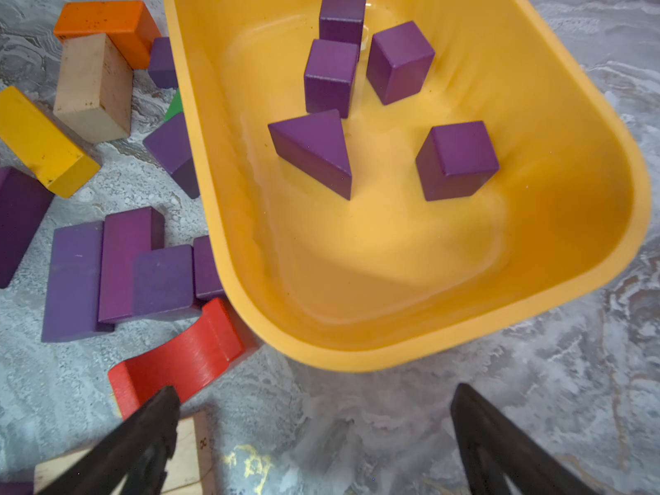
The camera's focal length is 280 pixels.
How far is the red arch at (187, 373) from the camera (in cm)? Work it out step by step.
Real size ≈ 2.9 cm
Endpoints: (166, 342), (199, 391)
Size in the image = √((199 − 166)² + (391 − 342)²) = 59 px
Distance = focal length × real size / size in the image = 280 × 2.9 / 59 = 13.8 cm
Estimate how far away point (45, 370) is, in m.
0.15
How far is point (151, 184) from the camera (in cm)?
18.6
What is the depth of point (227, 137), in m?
0.16
